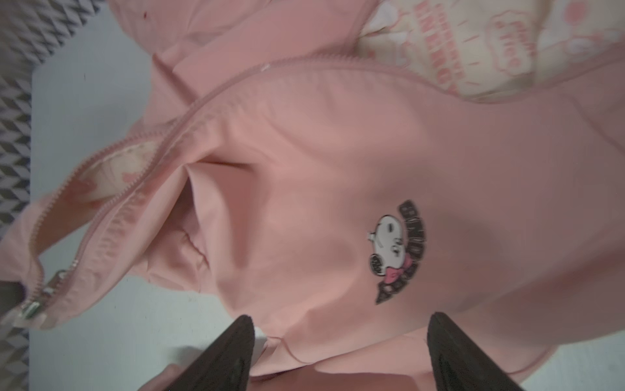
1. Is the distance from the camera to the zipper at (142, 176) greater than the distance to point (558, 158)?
Yes.
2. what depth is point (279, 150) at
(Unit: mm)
It's roughly 160 mm from the lens.
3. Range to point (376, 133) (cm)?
I'd estimate 14.4 cm.
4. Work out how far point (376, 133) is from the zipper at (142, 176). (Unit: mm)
Straight line: 167 mm.
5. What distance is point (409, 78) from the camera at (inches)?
5.3 in.
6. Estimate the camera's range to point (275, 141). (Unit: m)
Point (275, 141) sits about 0.157 m away.
